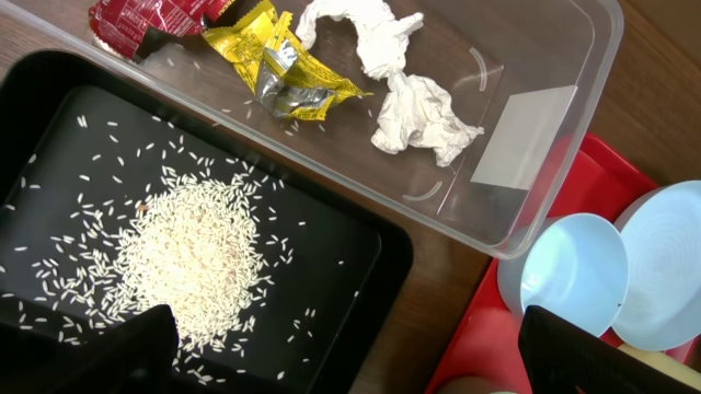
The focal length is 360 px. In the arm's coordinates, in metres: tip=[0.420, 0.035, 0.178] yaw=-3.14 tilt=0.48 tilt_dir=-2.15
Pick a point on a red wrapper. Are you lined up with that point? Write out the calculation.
Red wrapper: pixel (123, 18)
Spot straight below the gripper: (282, 228)
Error right in the image ≈ -0.097 m
Error up in the image ≈ 0.134 m
Image right, in the arm's axes = (cos(yaw), sin(yaw)) = (cos(-3.14), sin(-3.14)) = (-1.000, -0.002)
Image up, in the arm's axes = (-sin(yaw), cos(yaw)) = (0.002, -1.000)
Move = error right * image right + error up * image up = -0.097 * (-1.000, -0.002) + 0.134 * (0.002, -1.000) = (0.097, -0.134) m
New position = tip + move = (0.420, 0.035) + (0.097, -0.134) = (0.517, -0.099) m
Length of the move = sqrt(0.097^2 + (-0.134)^2) = 0.165 m
Lined up (within 0.02 m)? 0.165 >= 0.02, so no
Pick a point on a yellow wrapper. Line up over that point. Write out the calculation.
Yellow wrapper: pixel (249, 42)
Spot straight below the gripper: (282, 228)
Error right in the image ≈ -0.024 m
Error up in the image ≈ 0.133 m
Image right, in the arm's axes = (cos(yaw), sin(yaw)) = (cos(-3.14), sin(-3.14)) = (-1.000, -0.002)
Image up, in the arm's axes = (-sin(yaw), cos(yaw)) = (0.002, -1.000)
Move = error right * image right + error up * image up = -0.024 * (-1.000, -0.002) + 0.133 * (0.002, -1.000) = (0.024, -0.133) m
New position = tip + move = (0.420, 0.035) + (0.024, -0.133) = (0.444, -0.098) m
Length of the move = sqrt(0.024^2 + (-0.133)^2) = 0.135 m
Lined up to begin with (within 0.02 m)? 0.135 >= 0.02, so no
